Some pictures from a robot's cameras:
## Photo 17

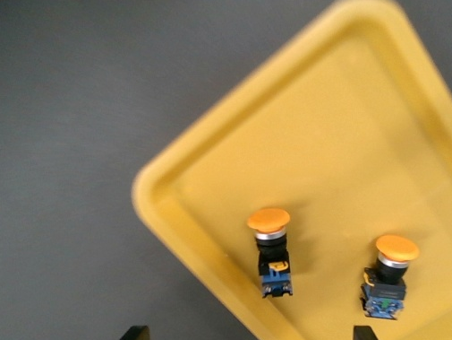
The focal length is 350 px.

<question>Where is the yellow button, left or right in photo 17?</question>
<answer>right</answer>
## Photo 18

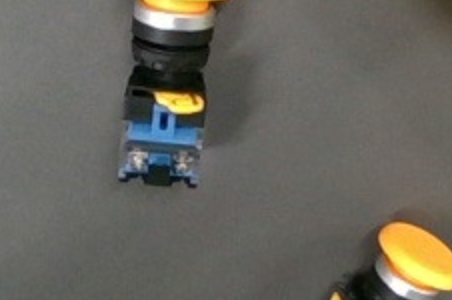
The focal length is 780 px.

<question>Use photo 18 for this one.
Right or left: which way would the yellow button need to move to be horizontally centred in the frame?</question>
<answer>left</answer>
